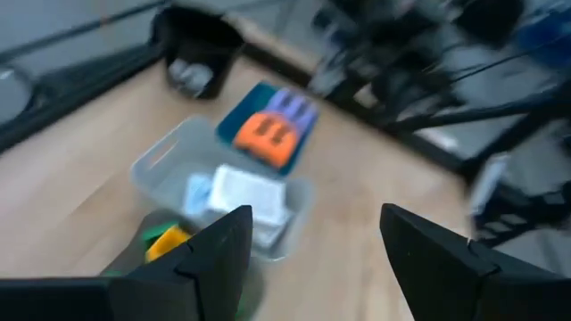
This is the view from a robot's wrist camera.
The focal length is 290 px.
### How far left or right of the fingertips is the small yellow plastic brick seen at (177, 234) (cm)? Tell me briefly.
Close to 11.3 cm left.

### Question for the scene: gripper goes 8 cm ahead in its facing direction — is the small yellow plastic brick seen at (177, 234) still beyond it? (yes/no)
Yes.

